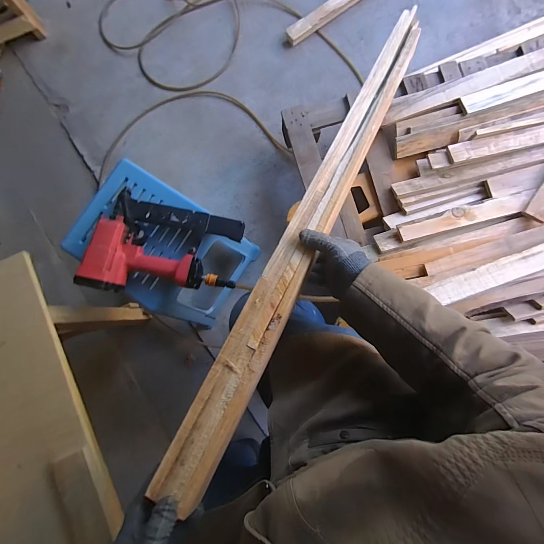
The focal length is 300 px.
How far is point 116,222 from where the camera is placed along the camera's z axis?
0.67m

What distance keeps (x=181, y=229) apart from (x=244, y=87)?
2.808 ft

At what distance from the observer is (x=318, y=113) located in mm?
1017

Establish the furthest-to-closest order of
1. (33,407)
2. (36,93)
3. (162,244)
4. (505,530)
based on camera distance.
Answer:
(36,93) → (162,244) → (33,407) → (505,530)

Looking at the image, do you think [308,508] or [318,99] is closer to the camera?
[308,508]

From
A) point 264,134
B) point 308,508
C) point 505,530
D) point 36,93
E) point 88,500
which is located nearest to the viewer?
point 505,530

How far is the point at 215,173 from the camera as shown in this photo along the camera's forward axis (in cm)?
118.2

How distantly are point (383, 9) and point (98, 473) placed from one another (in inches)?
68.40

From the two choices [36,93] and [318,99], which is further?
[36,93]

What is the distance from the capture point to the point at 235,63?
1.26 m

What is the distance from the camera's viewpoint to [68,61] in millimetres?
1352

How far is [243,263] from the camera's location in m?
1.04

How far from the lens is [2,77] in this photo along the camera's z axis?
4.585 ft

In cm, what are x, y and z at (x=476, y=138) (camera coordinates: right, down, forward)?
(61.8, -40.3, 89.7)

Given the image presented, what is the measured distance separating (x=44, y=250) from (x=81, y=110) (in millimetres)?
635

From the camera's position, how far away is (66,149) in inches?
51.19

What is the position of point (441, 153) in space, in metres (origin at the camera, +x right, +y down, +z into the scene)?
(0.522, -0.365, 0.918)

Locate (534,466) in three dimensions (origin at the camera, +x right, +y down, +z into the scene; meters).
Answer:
(0.154, 0.114, 0.175)

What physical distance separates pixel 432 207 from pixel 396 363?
68.9 cm

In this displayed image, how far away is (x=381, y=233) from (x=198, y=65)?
3.504ft

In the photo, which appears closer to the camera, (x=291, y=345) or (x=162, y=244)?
(x=291, y=345)

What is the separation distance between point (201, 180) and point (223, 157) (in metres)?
0.13

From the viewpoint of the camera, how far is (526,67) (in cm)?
90.3
